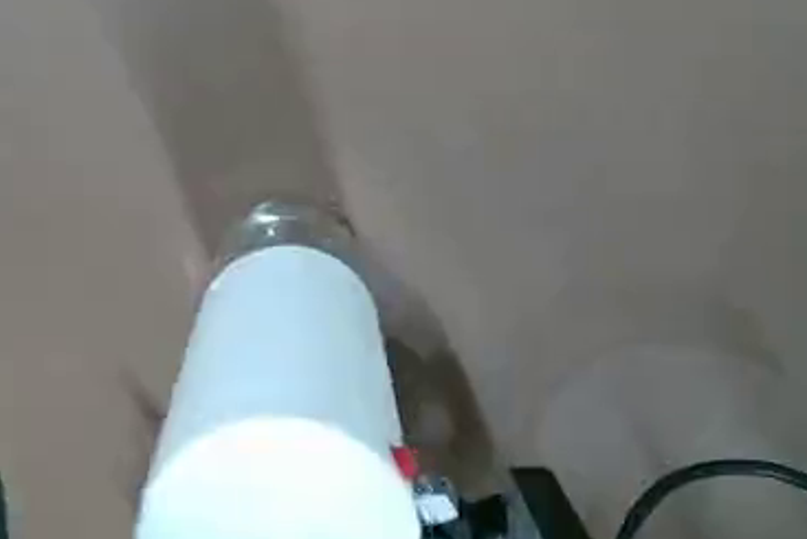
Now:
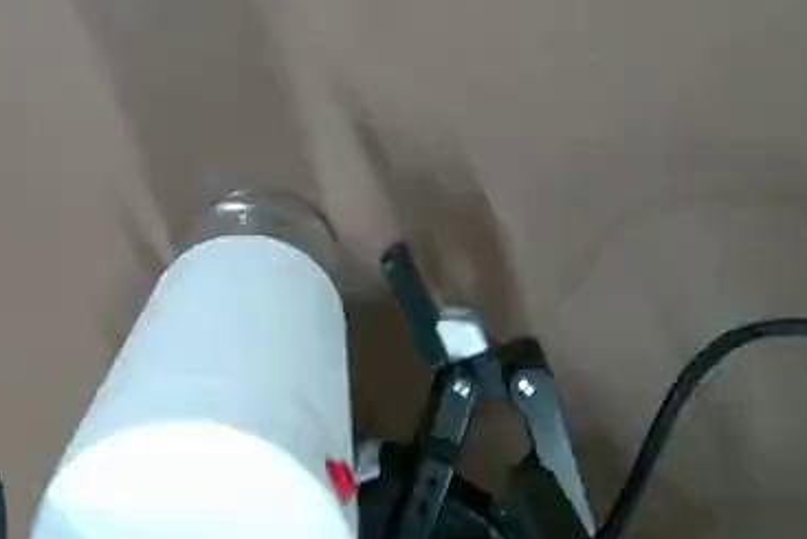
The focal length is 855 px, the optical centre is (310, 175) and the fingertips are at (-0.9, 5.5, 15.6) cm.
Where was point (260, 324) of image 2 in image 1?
[313, 325]
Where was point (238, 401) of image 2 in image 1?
[313, 398]
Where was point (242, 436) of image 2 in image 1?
[322, 429]
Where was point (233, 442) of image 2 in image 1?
[315, 435]
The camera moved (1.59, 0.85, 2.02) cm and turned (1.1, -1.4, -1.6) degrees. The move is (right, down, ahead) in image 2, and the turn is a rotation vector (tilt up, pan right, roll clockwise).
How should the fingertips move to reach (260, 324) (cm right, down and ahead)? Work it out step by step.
In image 1: (313, 325)
Lens distortion: small
With the camera's turn undone = (313, 325) rotated by (-1.1, 1.4, 1.6) degrees = (330, 342)
Disparity in x = 330 - 260 = 70 px
Pixels from centre = 330 - 310 = 20 px
Depth = (focal length * move right - pixels from centre * move ahead) / disparity = (855 * 1.59 - 20 * 2.02) / 70 = (1359.45 - 40.4) / 70 = 1319.05 / 70 = 18.8 cm
Right of the camera = (x - centre x) * depth / focal length = (260 - 310) * 18.8 / 855 = -1.1 cm
Down from the camera = (y - centre y) * depth / focal length = (324 - 175) * 18.8 / 855 = 3.3 cm
Offset = (right, down, depth) - fingertips = (-1.1, 3.3, 18.8) - (-0.9, 5.5, 15.6) = (-0.2, -2.2, 3.2) cm
Would closing now pinch that exact spot? no
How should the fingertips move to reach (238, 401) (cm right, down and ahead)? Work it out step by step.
In image 1: (313, 398)
Lens distortion: small
With the camera's turn undone = (313, 398) rotated by (-1.1, 1.4, 1.6) degrees = (327, 416)
Disparity in x = 327 - 238 = 89 px
Pixels from centre = 327 - 310 = 17 px
Depth = (focal length * move right - pixels from centre * move ahead) / disparity = (855 * 1.59 - 17 * 2.02) / 89 = (1359.45 - 34.34) / 89 = 1325.11 / 89 = 14.9 cm
Right of the camera = (x - centre x) * depth / focal length = (238 - 310) * 14.9 / 855 = -1.3 cm
Down from the camera = (y - centre y) * depth / focal length = (401 - 175) * 14.9 / 855 = 3.9 cm
Offset = (right, down, depth) - fingertips = (-1.3, 3.9, 14.9) - (-0.9, 5.5, 15.6) = (-0.4, -1.6, -0.7) cm
Would closing now pinch that exact spot? maybe
